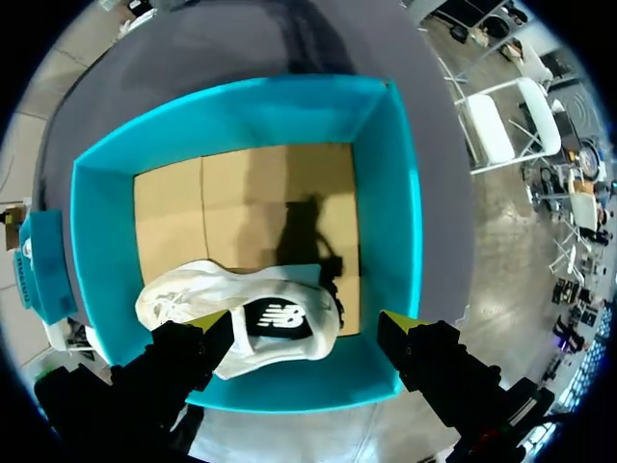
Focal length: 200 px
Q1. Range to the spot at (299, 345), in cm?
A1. 20.0 cm.

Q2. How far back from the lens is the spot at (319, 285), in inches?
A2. 8.9 in.

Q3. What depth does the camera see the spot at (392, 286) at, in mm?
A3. 175 mm.

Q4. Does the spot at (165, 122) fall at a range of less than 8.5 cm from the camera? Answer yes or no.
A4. No.

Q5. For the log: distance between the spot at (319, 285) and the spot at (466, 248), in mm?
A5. 283 mm.

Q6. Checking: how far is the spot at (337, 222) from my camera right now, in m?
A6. 0.269 m.

